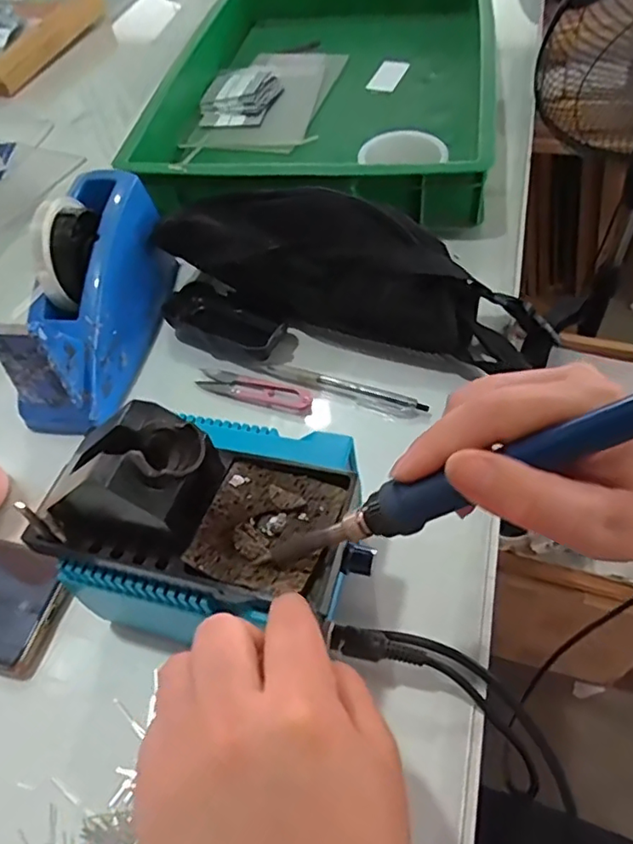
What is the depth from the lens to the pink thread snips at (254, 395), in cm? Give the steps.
Edges: (197, 380), (311, 408)
Physical size across the view: about 9.6 cm
Size in the image = sqrt((311 - 197)^2 + (408 - 380)^2) = 117 px
Focal length: about 580 px
Depth = focal length * physical size / size in the image = 580 * 9.6 / 117 = 47.6 cm
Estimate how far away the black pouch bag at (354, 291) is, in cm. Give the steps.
Edges: (154, 234), (557, 338)
Physical size across the view: about 34.8 cm
Size in the image = sqrt((557 - 154)^2 + (338 - 234)^2) = 416 px
Depth = focal length * physical size / size in the image = 580 * 34.8 / 416 = 48.5 cm
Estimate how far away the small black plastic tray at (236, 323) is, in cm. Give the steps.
Edges: (169, 300), (291, 357)
Physical size across the view: about 11.8 cm
Size in the image = sqrt((291 - 169)^2 + (357 - 300)^2) = 135 px
Depth = focal length * physical size / size in the image = 580 * 11.8 / 135 = 50.7 cm
